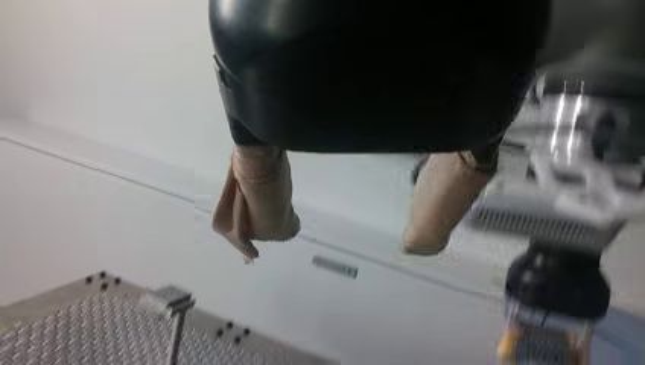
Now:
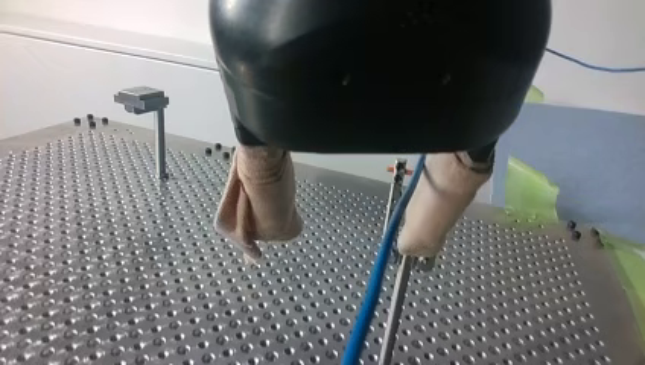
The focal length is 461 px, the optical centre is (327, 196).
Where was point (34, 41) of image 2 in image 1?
[54, 160]
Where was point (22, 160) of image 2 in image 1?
[28, 338]
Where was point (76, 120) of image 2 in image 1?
[88, 279]
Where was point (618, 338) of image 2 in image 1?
out of view
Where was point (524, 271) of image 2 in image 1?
out of view
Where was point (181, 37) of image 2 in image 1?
[200, 169]
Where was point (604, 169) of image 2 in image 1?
out of view
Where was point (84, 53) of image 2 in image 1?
[102, 179]
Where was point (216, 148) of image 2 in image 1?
[227, 327]
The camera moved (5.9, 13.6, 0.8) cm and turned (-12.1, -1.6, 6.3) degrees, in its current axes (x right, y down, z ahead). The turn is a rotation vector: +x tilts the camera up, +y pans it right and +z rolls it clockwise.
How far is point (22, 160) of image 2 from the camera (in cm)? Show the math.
Same point in image 1: (28, 338)
Lens distortion: small
Corrected for the turn = (28, 338) rotated by (12.1, 1.6, -6.3) degrees = (70, 264)
Parallax in y = 264 - 160 = 104 px
Pixels from centre = 264 - 196 = 68 px
Depth = (focal length × move down - pixels from centre × move ahead) / parallax = (461 × 13.6 - 68 × 0.8) / 104 = (6269.6 - 54.4) / 104 = 6215.2 / 104 = 59.8 cm
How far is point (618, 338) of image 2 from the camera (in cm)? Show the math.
Same point in image 1: out of view, so can't triangulate
Depth ≈ 42.8 cm
